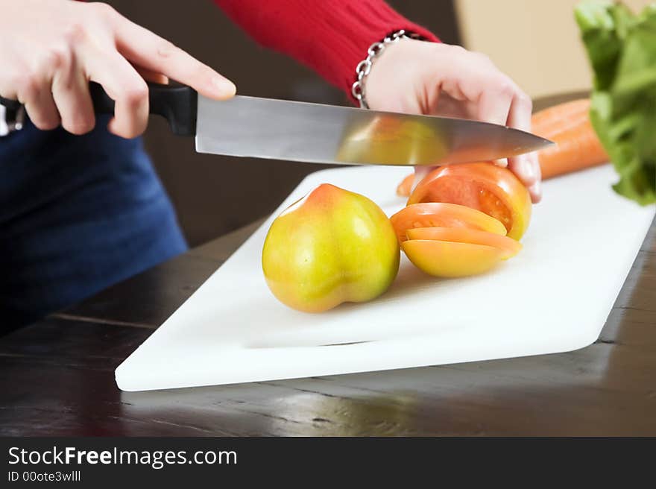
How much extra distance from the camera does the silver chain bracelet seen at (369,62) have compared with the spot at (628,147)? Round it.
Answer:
38 centimeters
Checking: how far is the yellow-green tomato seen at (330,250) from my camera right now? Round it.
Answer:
65 centimeters
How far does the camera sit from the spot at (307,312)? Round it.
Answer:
68 centimeters
